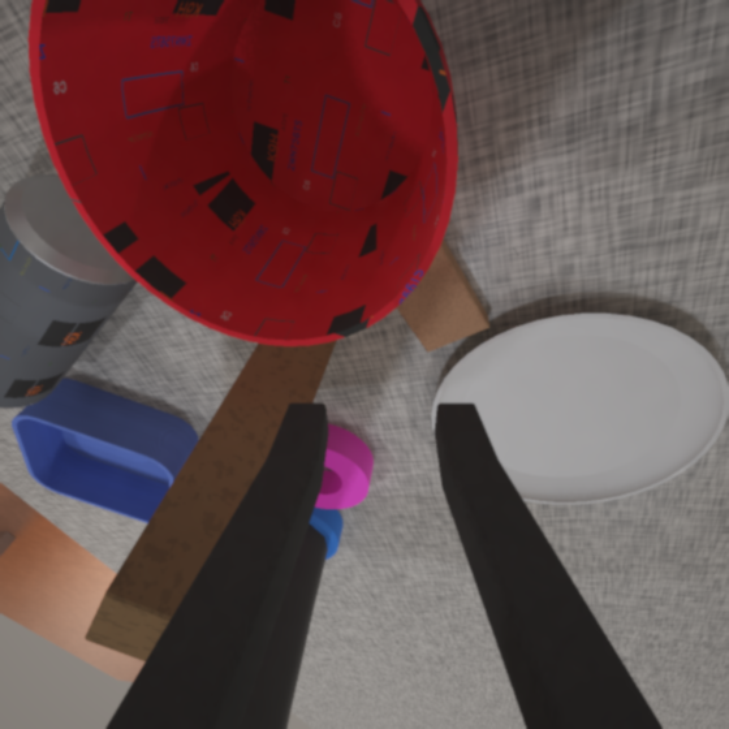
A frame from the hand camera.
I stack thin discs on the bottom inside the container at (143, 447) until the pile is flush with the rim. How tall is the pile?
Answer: approximately 1.2 inches
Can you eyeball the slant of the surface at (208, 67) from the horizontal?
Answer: approximately 81°
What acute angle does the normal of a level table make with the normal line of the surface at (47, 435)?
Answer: approximately 90°
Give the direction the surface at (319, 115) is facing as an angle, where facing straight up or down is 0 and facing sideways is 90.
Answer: approximately 0°
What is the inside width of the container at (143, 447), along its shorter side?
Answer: approximately 3.4 inches
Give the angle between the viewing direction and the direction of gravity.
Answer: approximately 41°
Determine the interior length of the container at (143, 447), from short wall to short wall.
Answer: approximately 3.9 inches
